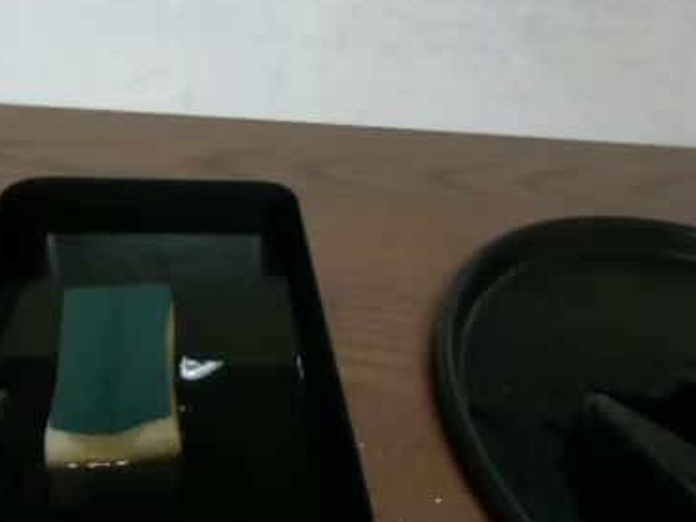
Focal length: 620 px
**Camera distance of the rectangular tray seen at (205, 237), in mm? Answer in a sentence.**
From the lens, the rectangular tray seen at (205, 237) is about 430mm away.

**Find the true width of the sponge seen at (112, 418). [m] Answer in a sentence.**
A grasp on the sponge seen at (112, 418) requires a jaw opening of about 0.053m.

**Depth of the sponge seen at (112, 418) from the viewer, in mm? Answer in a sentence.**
The sponge seen at (112, 418) appears at a camera distance of 268mm.

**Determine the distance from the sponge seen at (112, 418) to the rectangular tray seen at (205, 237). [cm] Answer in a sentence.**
The Euclidean distance from the sponge seen at (112, 418) to the rectangular tray seen at (205, 237) measures 17.8cm.

